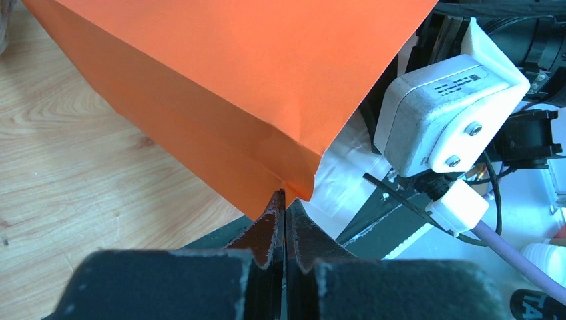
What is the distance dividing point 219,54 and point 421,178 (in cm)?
10.2

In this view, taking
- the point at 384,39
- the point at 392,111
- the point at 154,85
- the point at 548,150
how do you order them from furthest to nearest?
the point at 548,150
the point at 154,85
the point at 392,111
the point at 384,39

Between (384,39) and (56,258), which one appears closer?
(384,39)

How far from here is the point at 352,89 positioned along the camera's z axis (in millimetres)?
93

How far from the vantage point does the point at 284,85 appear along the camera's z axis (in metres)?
0.10

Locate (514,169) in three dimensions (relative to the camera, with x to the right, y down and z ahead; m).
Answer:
(0.391, 0.012, 0.493)

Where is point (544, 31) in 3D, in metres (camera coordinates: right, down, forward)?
(0.131, -0.067, 0.146)

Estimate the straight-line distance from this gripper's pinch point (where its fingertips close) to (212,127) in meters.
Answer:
0.05

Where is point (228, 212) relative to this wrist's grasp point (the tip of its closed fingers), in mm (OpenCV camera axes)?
(-67, 39, 181)

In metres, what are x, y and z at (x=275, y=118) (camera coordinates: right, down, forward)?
(-0.004, -0.014, 0.093)

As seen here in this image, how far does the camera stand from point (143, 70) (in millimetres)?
134

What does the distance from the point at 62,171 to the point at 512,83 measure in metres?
0.33

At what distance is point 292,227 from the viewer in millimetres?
96

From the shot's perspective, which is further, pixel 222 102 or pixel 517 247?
pixel 517 247

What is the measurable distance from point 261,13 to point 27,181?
0.876ft

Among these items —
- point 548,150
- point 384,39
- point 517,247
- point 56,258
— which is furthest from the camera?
point 517,247

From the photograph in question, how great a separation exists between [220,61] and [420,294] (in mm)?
101

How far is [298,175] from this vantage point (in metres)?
0.10

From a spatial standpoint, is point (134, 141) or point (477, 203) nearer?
point (477, 203)

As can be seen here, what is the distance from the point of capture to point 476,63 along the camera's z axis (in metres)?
0.12

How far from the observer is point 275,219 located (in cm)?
10.2

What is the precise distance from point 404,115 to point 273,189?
0.07 m

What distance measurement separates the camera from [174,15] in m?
0.12

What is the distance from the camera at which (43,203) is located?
0.25 m

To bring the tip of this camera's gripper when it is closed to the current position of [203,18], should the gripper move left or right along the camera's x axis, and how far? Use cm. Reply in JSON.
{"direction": "left", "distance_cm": 3.4}

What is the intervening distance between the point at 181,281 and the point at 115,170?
29.5cm

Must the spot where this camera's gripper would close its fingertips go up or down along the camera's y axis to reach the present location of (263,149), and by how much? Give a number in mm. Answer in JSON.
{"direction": "up", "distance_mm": 23}
